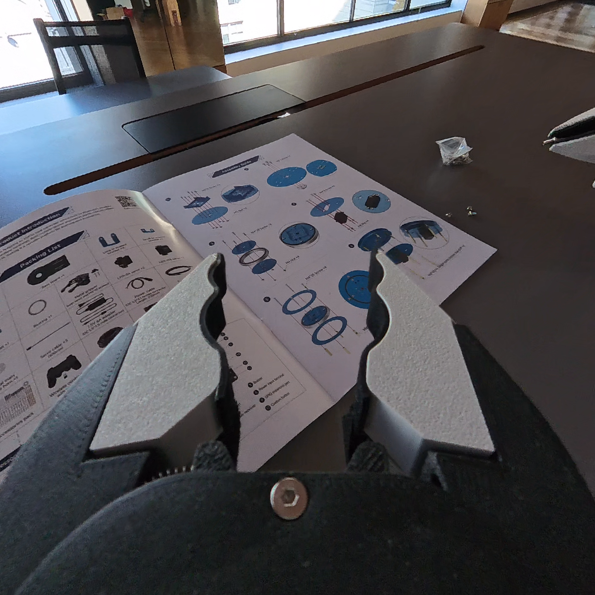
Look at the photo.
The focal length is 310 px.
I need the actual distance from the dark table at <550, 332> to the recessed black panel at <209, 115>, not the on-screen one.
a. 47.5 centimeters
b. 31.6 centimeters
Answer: a. 47.5 centimeters
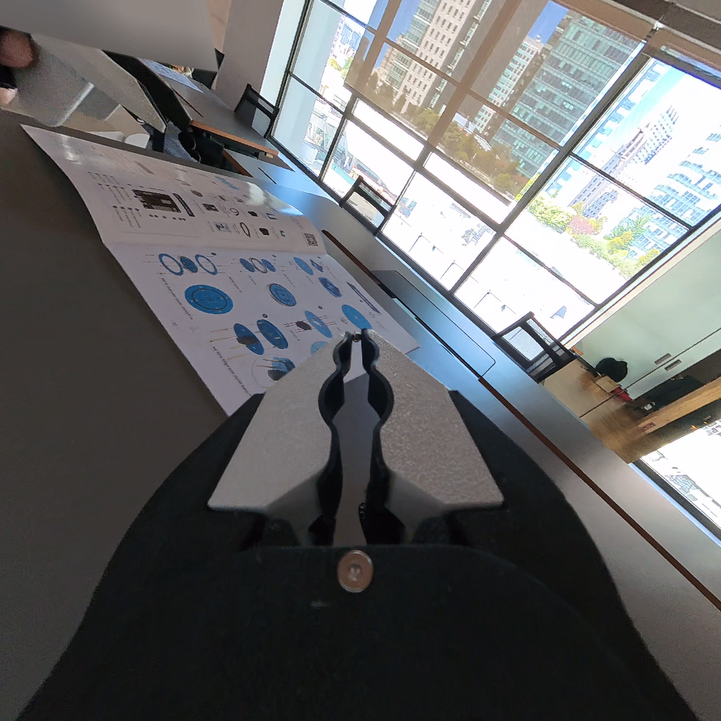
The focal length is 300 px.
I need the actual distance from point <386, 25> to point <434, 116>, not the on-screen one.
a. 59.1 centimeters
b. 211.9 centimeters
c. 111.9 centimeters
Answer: c. 111.9 centimeters
